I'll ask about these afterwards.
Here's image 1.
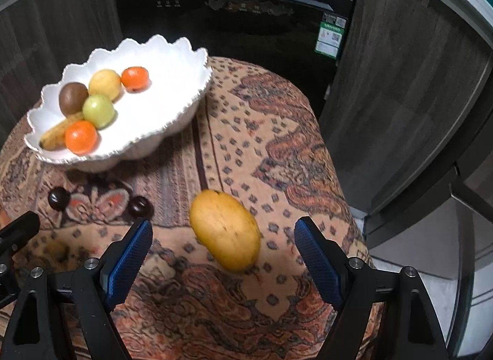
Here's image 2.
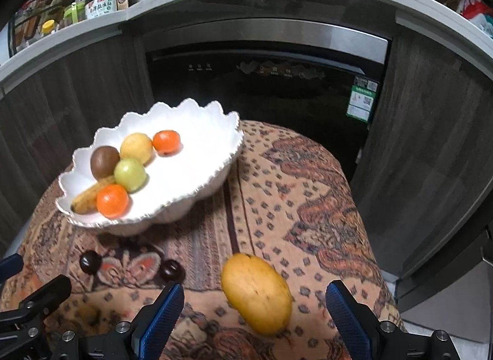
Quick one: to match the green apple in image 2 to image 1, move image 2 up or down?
up
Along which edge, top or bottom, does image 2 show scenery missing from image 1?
top
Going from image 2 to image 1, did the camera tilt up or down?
down
